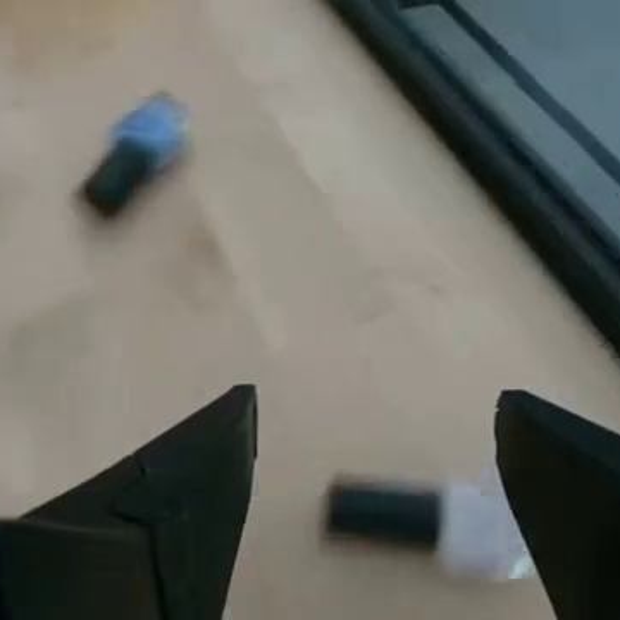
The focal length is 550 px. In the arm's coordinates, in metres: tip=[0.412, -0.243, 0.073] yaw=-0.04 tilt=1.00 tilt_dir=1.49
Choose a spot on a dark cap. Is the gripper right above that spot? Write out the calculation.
Dark cap: at (427, 512)
Going straight down, the gripper lands at: (342, 495)
Offset right in the image: about 0.022 m
Offset up in the image: about -0.004 m
Image right, in the arm's axes = (cos(yaw), sin(yaw)) = (cos(-0.04), sin(-0.04)) = (0.999, -0.040)
Image up, in the arm's axes = (-sin(yaw), cos(yaw)) = (0.040, 0.999)
Move = offset right * image right + offset up * image up = 0.022 * (0.999, -0.040) + (-0.004) * (0.040, 0.999) = (0.022, -0.005) m
Target = tip + move = (0.412, -0.243) + (0.022, -0.005) = (0.434, -0.248) m
Length of the move = sqrt(0.022^2 + (-0.005)^2) = 0.023 m
Lined up (within 0.02 m)? 0.023 >= 0.02, so no
